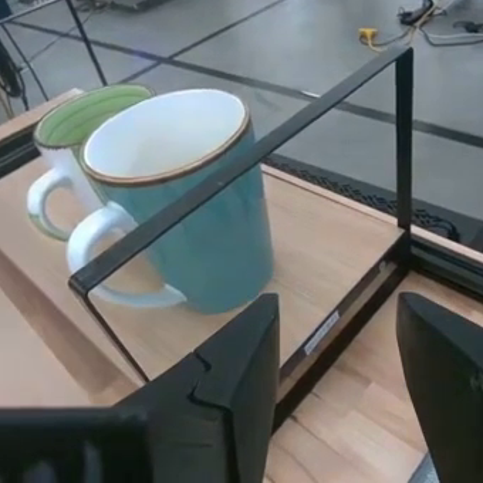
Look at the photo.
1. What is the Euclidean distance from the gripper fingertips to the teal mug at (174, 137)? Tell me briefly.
Something like 7.6 inches.
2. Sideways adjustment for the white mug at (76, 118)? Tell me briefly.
6.8 inches to the left, roughly.
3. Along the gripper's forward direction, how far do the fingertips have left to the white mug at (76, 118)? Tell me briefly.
Roughly 9.7 inches ahead of the tips.
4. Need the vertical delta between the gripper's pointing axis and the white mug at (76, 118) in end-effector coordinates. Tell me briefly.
Should be 0.6 inches up.
